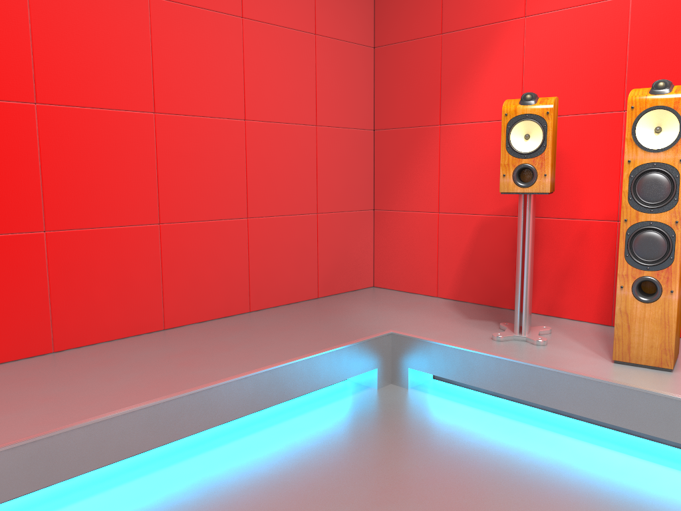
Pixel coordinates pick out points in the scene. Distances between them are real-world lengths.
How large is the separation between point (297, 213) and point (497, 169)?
3.66 feet

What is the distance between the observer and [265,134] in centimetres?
310

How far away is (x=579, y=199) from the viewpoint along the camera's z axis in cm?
285

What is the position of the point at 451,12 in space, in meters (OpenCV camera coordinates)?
(0.61, -1.34, 3.24)

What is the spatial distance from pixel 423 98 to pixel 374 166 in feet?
1.80

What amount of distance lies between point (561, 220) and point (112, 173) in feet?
6.95

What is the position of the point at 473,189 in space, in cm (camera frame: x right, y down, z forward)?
(73, -36, 326)

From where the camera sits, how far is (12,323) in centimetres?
230

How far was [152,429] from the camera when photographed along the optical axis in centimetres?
189

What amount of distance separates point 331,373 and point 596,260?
1.40 meters

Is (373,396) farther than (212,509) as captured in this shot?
Yes

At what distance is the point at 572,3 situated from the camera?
9.13 ft

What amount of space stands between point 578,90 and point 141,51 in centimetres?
202

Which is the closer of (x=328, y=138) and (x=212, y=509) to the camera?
(x=212, y=509)

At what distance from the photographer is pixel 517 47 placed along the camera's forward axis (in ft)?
9.83

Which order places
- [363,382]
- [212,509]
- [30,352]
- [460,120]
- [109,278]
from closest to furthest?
[212,509] → [30,352] → [109,278] → [363,382] → [460,120]

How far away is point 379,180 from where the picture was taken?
12.2 feet

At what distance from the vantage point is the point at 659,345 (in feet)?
7.09

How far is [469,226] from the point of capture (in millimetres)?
3296

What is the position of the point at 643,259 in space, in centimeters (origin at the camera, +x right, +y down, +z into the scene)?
(111, 1, 216)

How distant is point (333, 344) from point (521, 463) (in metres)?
0.89

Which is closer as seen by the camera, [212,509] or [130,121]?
[212,509]

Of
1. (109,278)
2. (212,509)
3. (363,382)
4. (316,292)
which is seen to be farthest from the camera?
(316,292)
